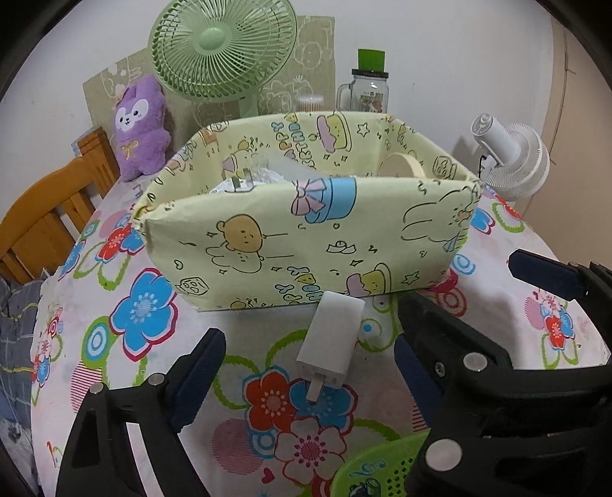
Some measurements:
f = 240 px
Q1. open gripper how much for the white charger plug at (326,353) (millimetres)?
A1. 25 millimetres

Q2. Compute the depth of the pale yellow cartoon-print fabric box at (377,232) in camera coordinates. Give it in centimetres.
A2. Roughly 11.6 centimetres from the viewpoint.

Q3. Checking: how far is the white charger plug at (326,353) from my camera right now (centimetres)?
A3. It's about 11.1 centimetres away.

